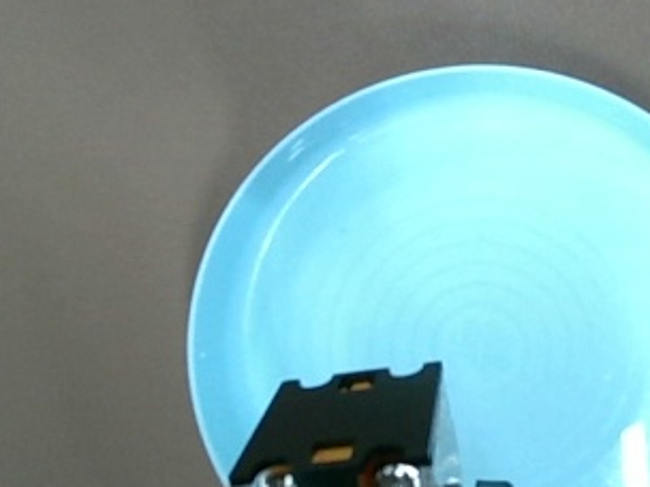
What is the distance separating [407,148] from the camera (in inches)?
10.33

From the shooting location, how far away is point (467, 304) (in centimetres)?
26.9

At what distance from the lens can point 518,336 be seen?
26.8 cm

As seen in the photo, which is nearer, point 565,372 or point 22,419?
point 565,372

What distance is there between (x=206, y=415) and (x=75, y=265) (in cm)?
6.9

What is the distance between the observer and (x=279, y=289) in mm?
276

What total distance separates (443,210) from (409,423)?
146mm

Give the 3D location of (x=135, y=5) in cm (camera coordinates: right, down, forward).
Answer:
(-5.9, -7.6, 27.5)

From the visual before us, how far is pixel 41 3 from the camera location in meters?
0.28

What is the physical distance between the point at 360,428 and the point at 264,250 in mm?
150

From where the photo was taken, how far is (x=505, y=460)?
274 mm

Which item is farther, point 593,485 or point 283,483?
point 593,485

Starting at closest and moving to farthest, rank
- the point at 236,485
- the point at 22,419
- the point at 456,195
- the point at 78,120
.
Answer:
the point at 236,485 → the point at 456,195 → the point at 78,120 → the point at 22,419

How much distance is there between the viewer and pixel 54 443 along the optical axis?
30.6 centimetres

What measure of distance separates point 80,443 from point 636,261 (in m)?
0.20

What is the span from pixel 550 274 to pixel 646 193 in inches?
1.58

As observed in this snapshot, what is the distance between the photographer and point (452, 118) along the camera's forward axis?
0.26 m

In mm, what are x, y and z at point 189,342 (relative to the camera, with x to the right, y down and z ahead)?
(-42, 31, 270)

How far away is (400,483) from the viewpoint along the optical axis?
11.7cm

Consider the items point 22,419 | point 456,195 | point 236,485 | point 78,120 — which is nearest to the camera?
point 236,485

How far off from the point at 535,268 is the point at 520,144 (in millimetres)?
41

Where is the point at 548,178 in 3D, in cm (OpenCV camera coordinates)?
(7.1, -2.1, 25.7)
